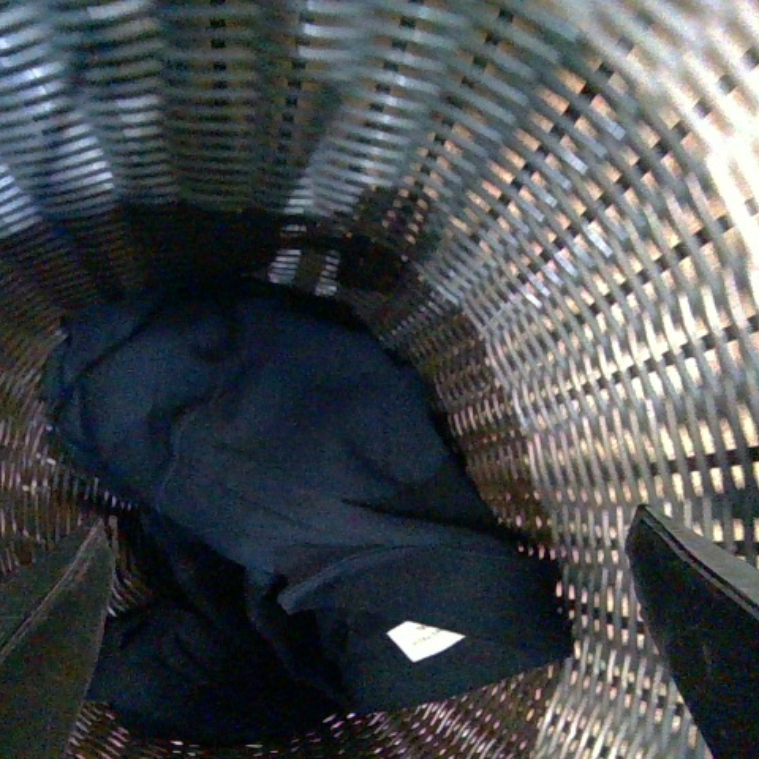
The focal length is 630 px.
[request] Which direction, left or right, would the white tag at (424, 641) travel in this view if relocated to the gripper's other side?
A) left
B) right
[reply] A)
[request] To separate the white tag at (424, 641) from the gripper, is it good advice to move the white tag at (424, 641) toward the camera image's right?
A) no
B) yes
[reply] B)
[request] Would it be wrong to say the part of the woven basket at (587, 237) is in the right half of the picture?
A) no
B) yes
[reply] A)
